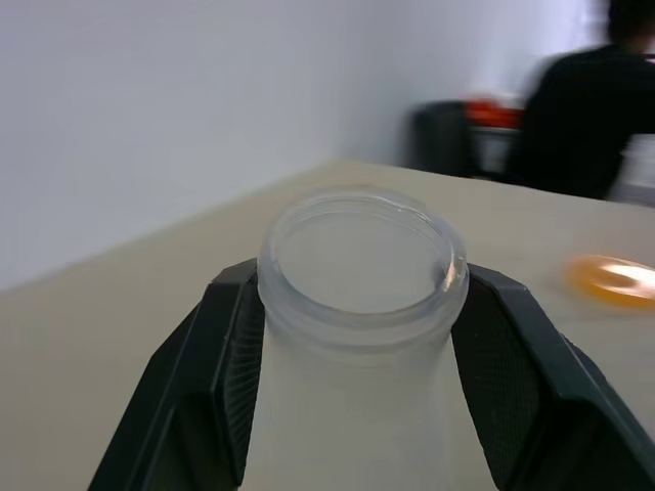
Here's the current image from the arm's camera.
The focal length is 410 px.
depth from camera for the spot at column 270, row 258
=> 8.4 cm
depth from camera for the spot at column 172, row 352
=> 6.4 cm
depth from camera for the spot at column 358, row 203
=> 10.0 cm
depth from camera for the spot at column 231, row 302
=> 7.1 cm
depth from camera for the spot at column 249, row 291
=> 7.5 cm
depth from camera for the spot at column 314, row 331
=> 7.5 cm
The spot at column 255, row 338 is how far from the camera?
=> 7.5 cm
